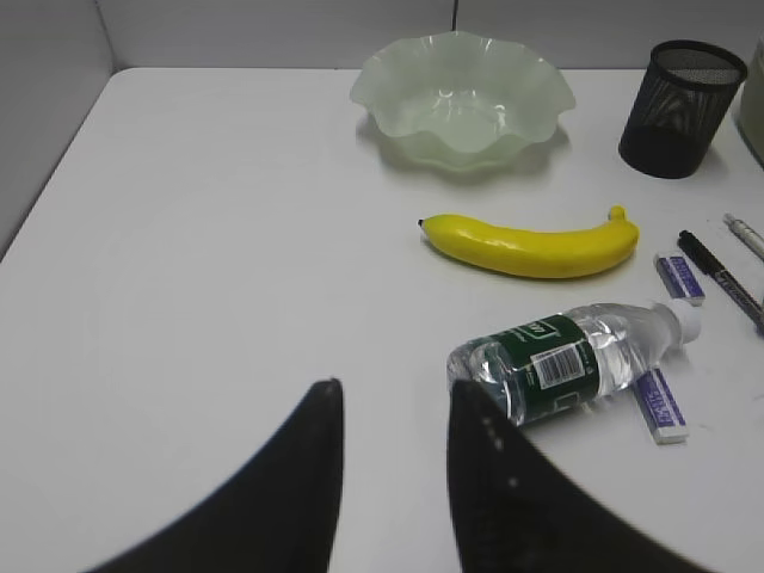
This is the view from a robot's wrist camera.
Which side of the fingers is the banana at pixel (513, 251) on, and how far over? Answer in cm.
9.9 cm right
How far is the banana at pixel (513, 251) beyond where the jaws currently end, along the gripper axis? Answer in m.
~0.331 m
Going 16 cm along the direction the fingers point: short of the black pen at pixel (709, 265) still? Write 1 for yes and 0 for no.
1
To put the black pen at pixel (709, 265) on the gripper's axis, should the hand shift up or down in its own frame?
down
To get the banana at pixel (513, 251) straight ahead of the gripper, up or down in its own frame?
down
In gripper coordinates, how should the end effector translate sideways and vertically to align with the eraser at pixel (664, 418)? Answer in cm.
17.9 cm right; 15.7 cm down
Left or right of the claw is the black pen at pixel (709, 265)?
right
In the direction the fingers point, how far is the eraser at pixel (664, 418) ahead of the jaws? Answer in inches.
~8.7 in
